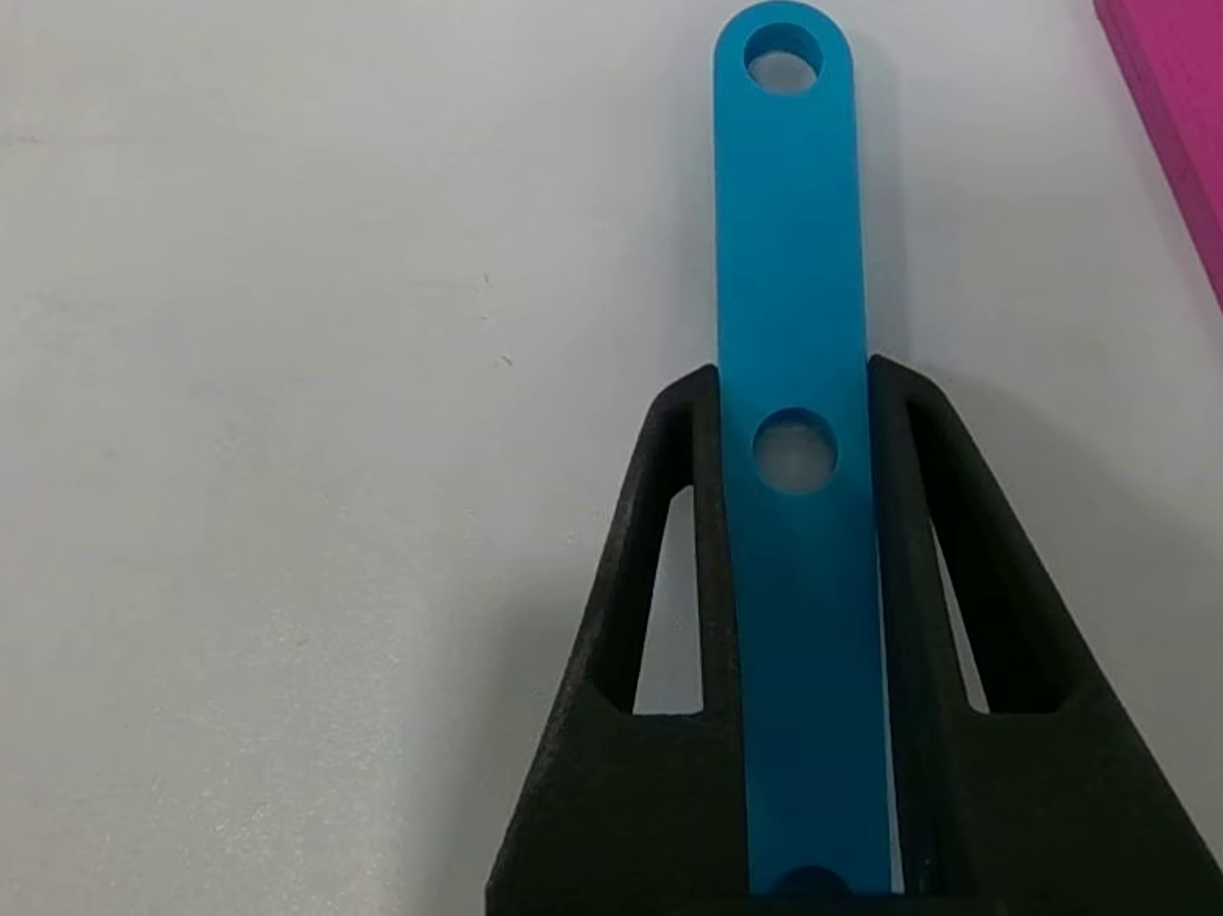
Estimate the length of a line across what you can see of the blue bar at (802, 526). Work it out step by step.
Actual size ≈ 10.4 cm
Edge pixels: (772, 0), (823, 871)
Size in the image = sqrt((823 - 772)^2 + (871 - 0)^2) = 872 px
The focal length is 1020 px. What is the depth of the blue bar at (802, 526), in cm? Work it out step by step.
Depth = focal length * actual size / size in the image = 1020 * 10.4 / 872 = 12.2 cm
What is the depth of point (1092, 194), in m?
0.13
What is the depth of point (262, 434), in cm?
13.1
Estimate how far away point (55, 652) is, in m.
0.13
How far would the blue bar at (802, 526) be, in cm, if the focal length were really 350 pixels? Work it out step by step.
Depth = focal length * actual size / size in the image = 350 * 10.4 / 872 = 4.2 cm
